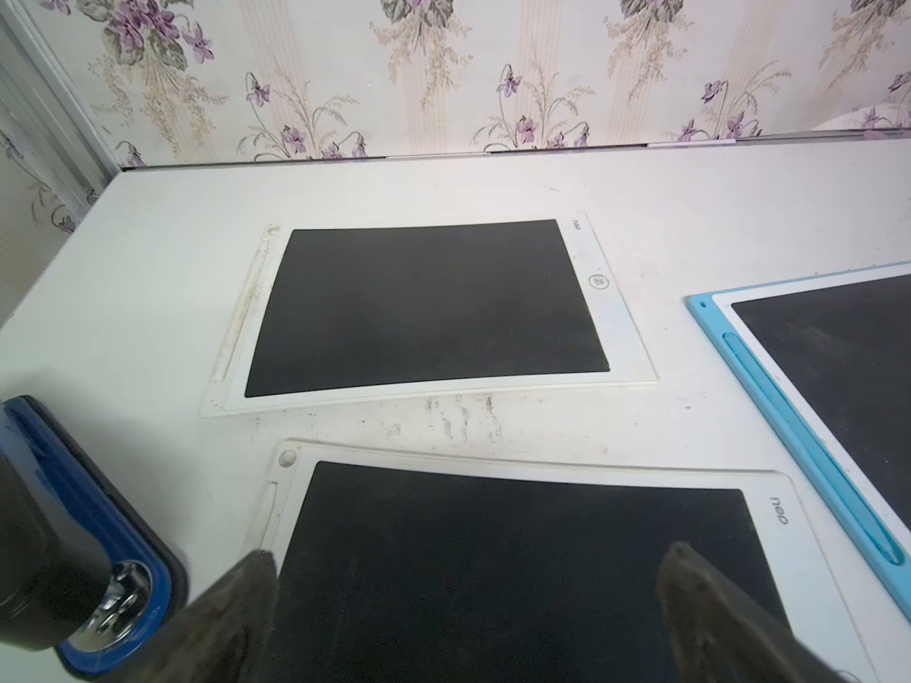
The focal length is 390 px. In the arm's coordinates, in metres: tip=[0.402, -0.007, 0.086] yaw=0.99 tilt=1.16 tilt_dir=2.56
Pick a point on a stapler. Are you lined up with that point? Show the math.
Stapler: at (38, 519)
Where the gripper would land if lowered straight down: (470, 613)
Error right in the image: about -0.139 m
Error up in the image: about 0.017 m
Image right, in the arm's axes = (cos(yaw), sin(yaw)) = (cos(0.99), sin(0.99)) = (0.549, 0.836)
Image up, in the arm's axes = (-sin(yaw), cos(yaw)) = (-0.836, 0.549)
Move = error right * image right + error up * image up = -0.139 * (0.549, 0.836) + 0.017 * (-0.836, 0.549) = (-0.091, -0.107) m
New position = tip + move = (0.402, -0.007) + (-0.091, -0.107) = (0.311, -0.114) m
Distance to move = sqrt((-0.091)^2 + (-0.107)^2) = 0.140 m
Lined up (within 0.02 m)? 0.140 >= 0.02, so no
